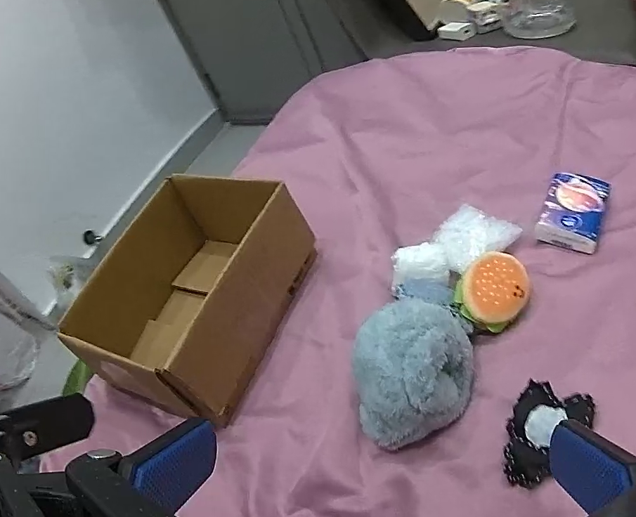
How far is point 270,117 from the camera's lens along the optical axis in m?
1.65

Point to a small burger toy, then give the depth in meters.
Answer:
(494, 289), 0.349 meters

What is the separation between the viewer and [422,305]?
333 millimetres

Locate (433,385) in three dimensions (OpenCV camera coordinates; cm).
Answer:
(6.7, 7.5, 29.9)

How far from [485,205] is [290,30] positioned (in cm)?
109.6

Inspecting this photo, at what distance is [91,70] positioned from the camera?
1.34 metres

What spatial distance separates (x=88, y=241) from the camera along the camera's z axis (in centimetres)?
141.5

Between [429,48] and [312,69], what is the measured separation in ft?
2.33

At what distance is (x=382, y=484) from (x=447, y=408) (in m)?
0.07

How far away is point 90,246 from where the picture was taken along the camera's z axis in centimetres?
142.5

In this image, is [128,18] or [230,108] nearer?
[128,18]

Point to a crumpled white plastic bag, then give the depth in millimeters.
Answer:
[455, 247], 402 millimeters

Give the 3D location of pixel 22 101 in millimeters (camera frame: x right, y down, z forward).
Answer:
(-784, -419, 1185)

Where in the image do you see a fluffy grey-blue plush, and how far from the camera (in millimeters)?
(413, 370), 295 millimeters

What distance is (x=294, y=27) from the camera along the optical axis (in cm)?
133.3

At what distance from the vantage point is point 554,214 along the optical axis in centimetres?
38.5

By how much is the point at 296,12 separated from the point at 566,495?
131.8 cm

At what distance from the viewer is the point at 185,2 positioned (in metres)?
1.44

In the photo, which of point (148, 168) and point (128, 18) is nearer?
point (128, 18)

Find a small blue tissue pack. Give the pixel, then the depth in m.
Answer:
[573,212], 0.381 m

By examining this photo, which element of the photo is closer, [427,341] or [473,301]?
[427,341]
